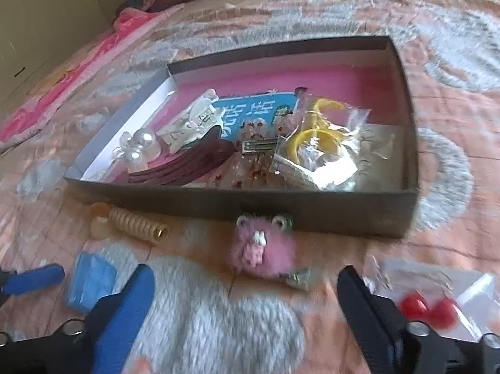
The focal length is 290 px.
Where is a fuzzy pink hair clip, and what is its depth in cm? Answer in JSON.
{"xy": [262, 251], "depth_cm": 15.1}
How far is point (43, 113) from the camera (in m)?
0.60
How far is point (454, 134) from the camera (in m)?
0.18
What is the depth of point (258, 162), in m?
0.19
